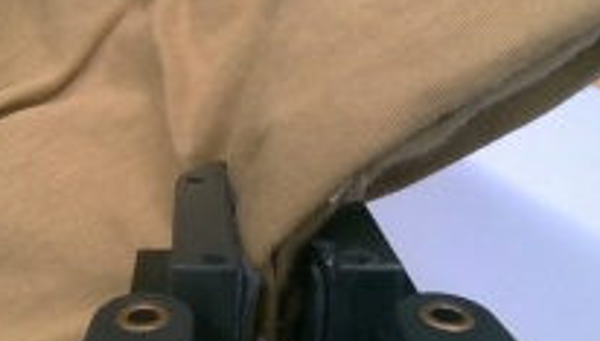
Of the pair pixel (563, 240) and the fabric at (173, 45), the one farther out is pixel (563, 240).
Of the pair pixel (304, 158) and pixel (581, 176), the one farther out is pixel (581, 176).
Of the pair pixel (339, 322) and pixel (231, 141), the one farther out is pixel (231, 141).
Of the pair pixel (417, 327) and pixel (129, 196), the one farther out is pixel (129, 196).
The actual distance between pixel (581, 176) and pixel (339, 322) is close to 28.1 centimeters.
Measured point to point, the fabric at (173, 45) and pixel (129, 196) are 2.8 centimeters apart.
